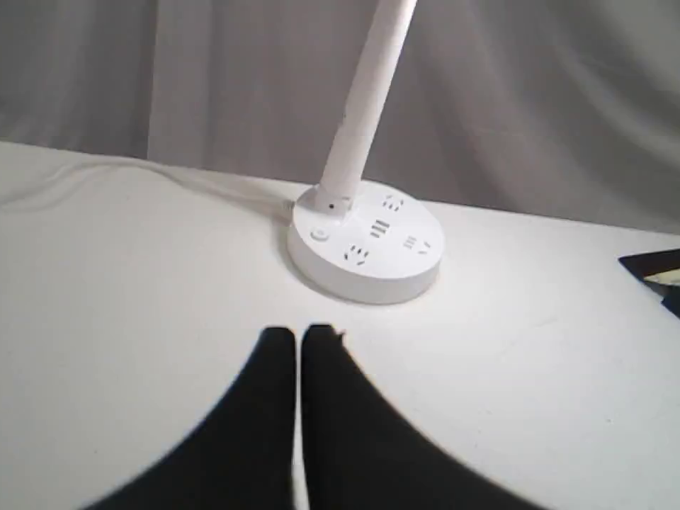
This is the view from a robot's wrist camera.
### Going by depth from the camera, is pixel <179, 156> the nearer one relative to pixel <641, 254>? Return a boolean.
false

### How far is pixel <657, 312> to pixel <480, 156>? Spell it out.
nine hundred ninety-four millimetres

### Compute the depth of pixel <270, 382> in camera coordinates. Spell it out.
ninety-three millimetres

### Estimate how far from the lens pixel <657, 312> is. Spell it out.
six hundred twenty-nine millimetres

### What distance separates pixel <545, 30> from the camera? Spell it out.
one thousand four hundred eleven millimetres

